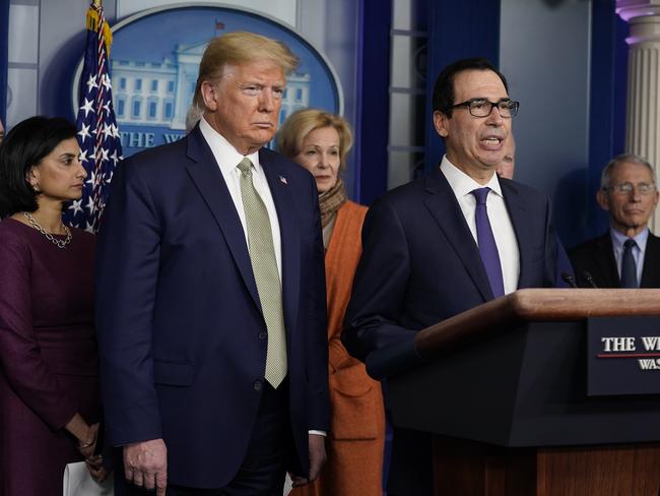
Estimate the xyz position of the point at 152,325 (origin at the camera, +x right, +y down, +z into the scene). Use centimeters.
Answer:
(-38, 17, 243)

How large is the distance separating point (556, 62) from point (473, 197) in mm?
3227

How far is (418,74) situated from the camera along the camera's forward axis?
17.1 feet

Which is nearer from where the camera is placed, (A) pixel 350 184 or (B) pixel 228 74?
(B) pixel 228 74

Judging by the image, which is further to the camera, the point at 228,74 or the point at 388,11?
the point at 388,11

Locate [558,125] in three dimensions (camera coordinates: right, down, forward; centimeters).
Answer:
(111, -59, 548)

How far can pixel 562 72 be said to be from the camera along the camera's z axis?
216 inches

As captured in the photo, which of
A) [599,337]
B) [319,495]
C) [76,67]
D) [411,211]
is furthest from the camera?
[76,67]

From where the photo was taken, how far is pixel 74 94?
4758 millimetres

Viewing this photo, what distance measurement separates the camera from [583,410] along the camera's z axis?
1.60m

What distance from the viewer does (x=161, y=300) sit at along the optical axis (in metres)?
2.43

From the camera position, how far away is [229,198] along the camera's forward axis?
249cm

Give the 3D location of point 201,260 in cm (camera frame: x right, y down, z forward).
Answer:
(-28, 3, 241)

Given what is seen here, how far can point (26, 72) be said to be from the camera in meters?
4.85

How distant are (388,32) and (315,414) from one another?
9.80 ft

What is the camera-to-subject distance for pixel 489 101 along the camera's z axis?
2451mm

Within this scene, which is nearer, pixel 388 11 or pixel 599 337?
pixel 599 337

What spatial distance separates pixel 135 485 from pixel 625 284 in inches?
117

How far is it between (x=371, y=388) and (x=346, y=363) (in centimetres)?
12

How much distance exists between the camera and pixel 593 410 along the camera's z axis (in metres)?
1.60

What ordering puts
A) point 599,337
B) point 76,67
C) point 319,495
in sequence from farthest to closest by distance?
point 76,67 > point 319,495 > point 599,337

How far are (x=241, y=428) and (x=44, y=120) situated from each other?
1.60 meters

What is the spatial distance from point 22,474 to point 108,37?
73.2 inches
